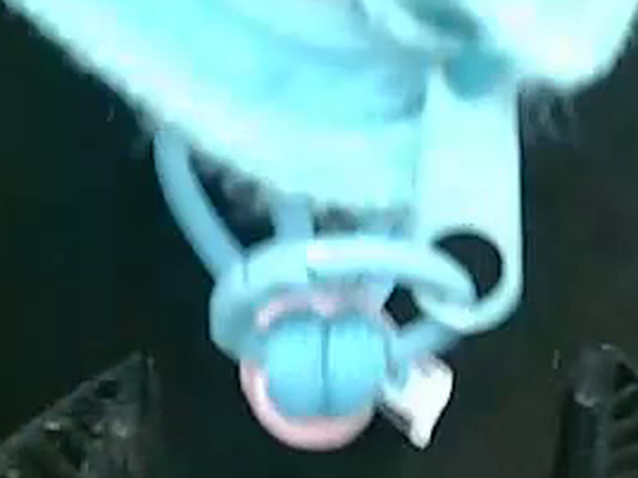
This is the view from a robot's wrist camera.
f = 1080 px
30 cm — is the spot at x=146, y=269 closer than that to the camera?
Yes.

The spot at x=560, y=331 is how far from the camera?
~21.6 cm.

Depth estimate for the spot at x=101, y=124, please.
~18.8 cm.

What depth would a depth sensor at the camera report for the spot at x=120, y=96?
~19.0 cm.

The spot at x=289, y=474 — depth?
~19.3 cm.

How far apart are the spot at x=146, y=269 and the spot at x=113, y=400 in real space, point to point?
~6.6 cm.

Depth estimate for the spot at x=113, y=400, please.
~12.4 cm.

